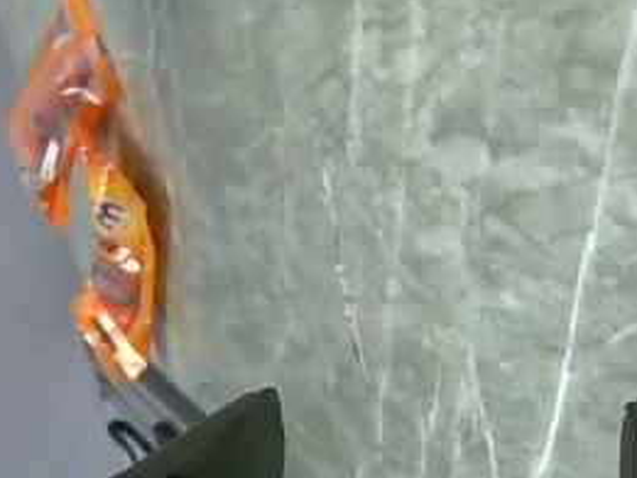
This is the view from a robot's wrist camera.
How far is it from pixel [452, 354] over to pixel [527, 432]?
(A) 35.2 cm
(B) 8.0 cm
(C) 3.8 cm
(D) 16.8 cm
C
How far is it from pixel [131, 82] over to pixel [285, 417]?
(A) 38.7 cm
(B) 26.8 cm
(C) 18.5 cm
C
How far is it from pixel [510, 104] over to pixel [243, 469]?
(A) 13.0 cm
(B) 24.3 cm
A
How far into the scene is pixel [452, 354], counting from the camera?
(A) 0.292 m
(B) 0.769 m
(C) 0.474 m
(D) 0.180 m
A
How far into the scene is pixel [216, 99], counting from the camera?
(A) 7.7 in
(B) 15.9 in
B
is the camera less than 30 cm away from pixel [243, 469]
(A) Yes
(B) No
A
